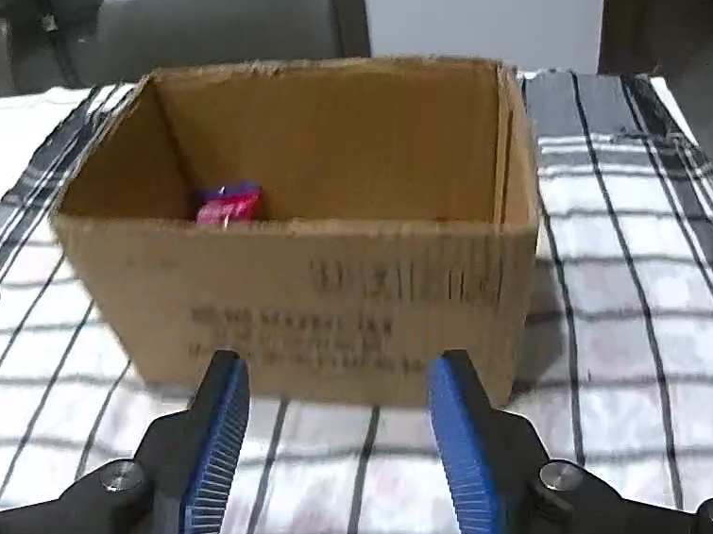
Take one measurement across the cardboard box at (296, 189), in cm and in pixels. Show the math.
Actual span ≈ 20.2 cm
Edges: (296, 63), (296, 397)
Span in pixels = 397 - 63 = 334 px
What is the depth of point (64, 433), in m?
0.337
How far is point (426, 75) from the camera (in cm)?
33.9
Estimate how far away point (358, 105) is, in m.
0.360
